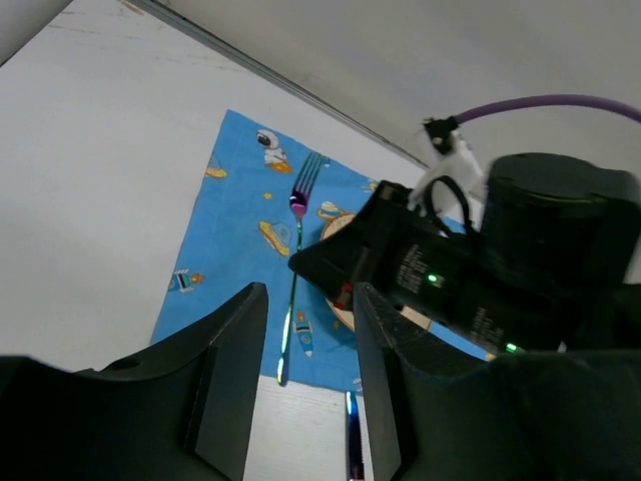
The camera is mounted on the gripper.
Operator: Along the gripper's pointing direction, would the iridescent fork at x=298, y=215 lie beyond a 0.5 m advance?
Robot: No.
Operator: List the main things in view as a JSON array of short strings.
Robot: ["blue cloth with space-themed print", "iridescent fork", "round light-coloured object, partly hidden", "second shiny utensil, partly hidden", "black robot arm with a purple cable", "black gripper fingers"]
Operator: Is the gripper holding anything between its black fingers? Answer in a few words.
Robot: No, nothing visible
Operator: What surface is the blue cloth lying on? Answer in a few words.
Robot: A white tabletop
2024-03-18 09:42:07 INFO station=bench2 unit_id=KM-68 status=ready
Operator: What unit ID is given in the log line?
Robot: The unit ID in the log line is KM-68.
